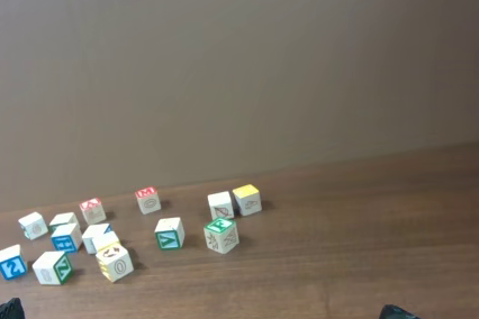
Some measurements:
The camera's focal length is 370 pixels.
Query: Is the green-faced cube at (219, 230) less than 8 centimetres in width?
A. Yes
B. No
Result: A
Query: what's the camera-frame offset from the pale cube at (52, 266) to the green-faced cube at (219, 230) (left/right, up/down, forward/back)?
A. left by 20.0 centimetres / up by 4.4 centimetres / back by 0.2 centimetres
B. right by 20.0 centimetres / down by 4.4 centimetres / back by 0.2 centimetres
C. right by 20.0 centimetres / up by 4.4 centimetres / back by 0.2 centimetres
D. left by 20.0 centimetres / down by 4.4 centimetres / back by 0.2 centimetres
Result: C
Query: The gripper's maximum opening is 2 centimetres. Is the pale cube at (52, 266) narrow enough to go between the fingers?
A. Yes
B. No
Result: B
